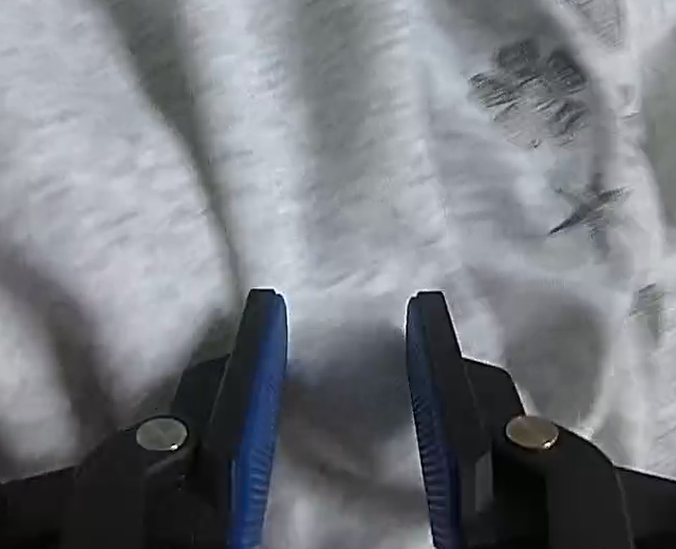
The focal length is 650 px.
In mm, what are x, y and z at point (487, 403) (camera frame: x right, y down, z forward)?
(21, 19, 92)

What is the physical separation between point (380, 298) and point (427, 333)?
0.62 inches

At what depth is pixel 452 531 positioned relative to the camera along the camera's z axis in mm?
76

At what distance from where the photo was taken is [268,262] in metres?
0.111

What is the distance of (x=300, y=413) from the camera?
0.361 ft

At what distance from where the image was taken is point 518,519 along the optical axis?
0.074m

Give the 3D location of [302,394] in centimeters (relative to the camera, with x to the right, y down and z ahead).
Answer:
(-0.6, 2.0, 11.0)

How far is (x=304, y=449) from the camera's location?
110 mm

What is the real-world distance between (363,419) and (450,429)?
0.027 m

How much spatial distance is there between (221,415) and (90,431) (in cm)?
2.8

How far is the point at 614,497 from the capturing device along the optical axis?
2.71 inches

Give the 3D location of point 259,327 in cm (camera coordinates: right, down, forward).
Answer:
(-1.2, 0.8, 9.9)

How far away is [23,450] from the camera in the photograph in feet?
0.306

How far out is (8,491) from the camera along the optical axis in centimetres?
7.5

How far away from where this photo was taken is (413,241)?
118 mm
